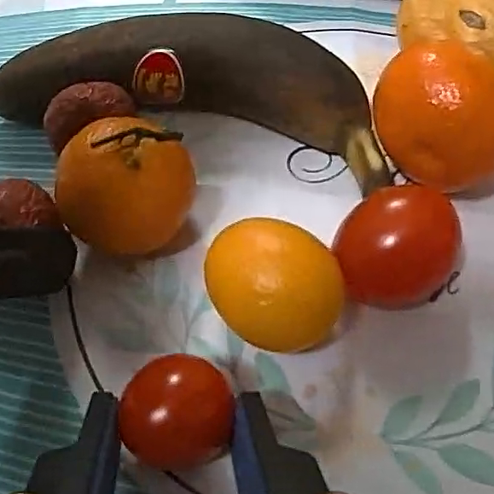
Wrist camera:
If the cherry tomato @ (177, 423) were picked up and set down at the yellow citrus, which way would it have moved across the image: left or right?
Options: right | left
right

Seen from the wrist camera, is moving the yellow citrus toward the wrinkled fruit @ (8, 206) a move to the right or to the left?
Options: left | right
left

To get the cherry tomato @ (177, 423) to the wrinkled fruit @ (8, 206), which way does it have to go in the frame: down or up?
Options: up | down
up

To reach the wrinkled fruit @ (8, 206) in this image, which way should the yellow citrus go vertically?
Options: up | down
up

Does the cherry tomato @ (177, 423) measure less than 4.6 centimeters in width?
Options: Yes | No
Yes

